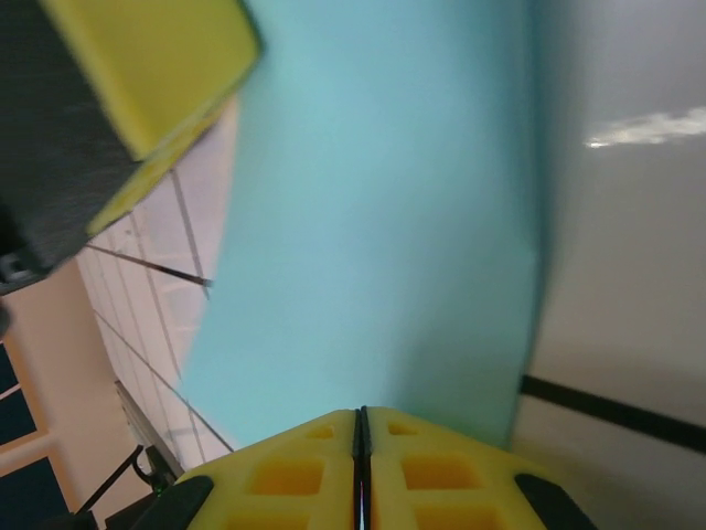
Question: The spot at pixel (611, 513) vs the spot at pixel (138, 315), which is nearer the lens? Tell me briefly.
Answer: The spot at pixel (611, 513) is closer to the camera.

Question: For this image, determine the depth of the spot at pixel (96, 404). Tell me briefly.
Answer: 65.8 centimetres or so.

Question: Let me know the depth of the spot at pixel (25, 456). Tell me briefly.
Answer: Roughly 61.4 centimetres from the viewpoint.

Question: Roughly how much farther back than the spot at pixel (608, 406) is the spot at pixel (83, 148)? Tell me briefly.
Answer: Roughly 2.4 centimetres.

